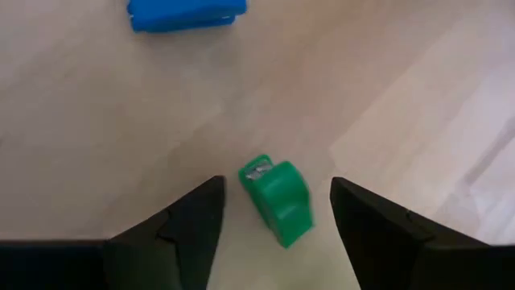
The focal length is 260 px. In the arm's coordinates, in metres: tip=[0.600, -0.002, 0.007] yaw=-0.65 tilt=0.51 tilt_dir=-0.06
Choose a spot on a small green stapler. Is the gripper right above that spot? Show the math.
Small green stapler: at (276, 200)
Going straight down, the gripper lands at: (282, 190)
Offset right in the image ≈ -0.008 m
Offset up in the image ≈ -0.001 m
Image right, in the arm's axes = (cos(yaw), sin(yaw)) = (cos(-0.65), sin(-0.65)) = (0.796, -0.605)
Image up, in the arm's axes = (-sin(yaw), cos(yaw)) = (0.605, 0.796)
Move = offset right × image right + offset up × image up = -0.008 × (0.796, -0.605) + (-0.001) × (0.605, 0.796) = (-0.007, 0.004) m
Goal = tip + move = (0.600, -0.002) + (-0.007, 0.004) = (0.593, 0.002) m
Length of the move = √((-0.007)² + 0.004²) = 0.008 m
Lined up (within 0.02 m)? 0.008 < 0.02, so yes
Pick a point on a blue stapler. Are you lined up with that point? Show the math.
Blue stapler: at (187, 13)
Going straight down, the gripper lands at: (282, 190)
Offset right in the image ≈ -0.039 m
Offset up in the image ≈ 0.062 m
Image right, in the arm's axes = (cos(yaw), sin(yaw)) = (cos(-0.65), sin(-0.65)) = (0.796, -0.605)
Image up, in the arm's axes = (-sin(yaw), cos(yaw)) = (0.605, 0.796)
Move = offset right × image right + offset up × image up = -0.039 × (0.796, -0.605) + 0.062 × (0.605, 0.796) = (0.006, 0.073) m
Goal = tip + move = (0.600, -0.002) + (0.006, 0.073) = (0.606, 0.071) m
Length of the move = √(0.006² + 0.073²) = 0.073 m
Lined up (within 0.02 m)? 0.073 ≥ 0.02, so no
